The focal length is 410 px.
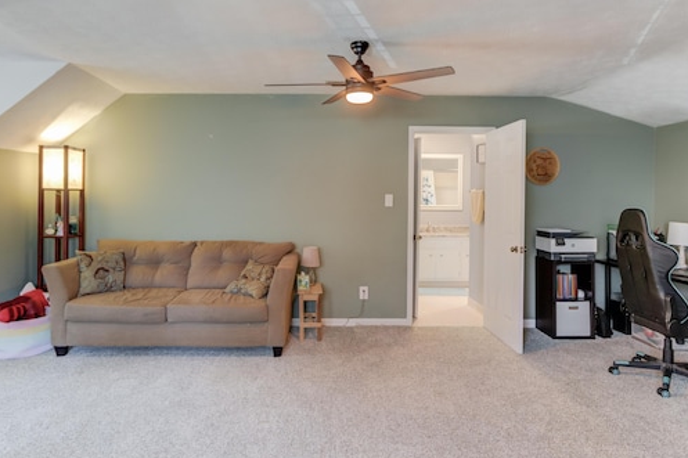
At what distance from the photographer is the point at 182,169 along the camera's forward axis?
13.8 ft

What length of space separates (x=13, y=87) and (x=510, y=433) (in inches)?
168

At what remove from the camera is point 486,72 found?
11.4 feet

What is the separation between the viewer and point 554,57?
3089mm

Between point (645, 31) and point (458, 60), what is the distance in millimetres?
1141

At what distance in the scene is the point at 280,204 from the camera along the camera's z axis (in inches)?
169

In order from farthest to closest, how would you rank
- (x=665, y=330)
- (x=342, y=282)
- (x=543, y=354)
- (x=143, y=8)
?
(x=342, y=282) > (x=543, y=354) > (x=665, y=330) > (x=143, y=8)

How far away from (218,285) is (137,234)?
1132 millimetres

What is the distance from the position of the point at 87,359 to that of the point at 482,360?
3.26 m

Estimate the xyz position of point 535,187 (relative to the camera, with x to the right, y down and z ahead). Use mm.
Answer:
(2016, -452, 4445)

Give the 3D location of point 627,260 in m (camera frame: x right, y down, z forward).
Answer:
(2.13, 0.23, 3.22)

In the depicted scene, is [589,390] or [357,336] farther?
[357,336]

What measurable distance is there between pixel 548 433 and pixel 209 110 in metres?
3.93

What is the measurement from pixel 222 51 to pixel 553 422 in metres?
3.30

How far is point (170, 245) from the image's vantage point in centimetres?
400

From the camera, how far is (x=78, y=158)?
3.99 metres

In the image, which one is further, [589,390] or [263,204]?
[263,204]

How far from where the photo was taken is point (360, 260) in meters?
4.37

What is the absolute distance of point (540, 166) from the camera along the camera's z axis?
14.4 feet

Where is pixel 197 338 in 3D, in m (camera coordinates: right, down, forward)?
(-1.23, 0.90, 3.42)

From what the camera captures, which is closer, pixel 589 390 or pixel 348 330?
pixel 589 390

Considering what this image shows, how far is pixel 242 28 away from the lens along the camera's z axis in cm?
252

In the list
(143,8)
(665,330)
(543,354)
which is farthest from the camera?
(543,354)
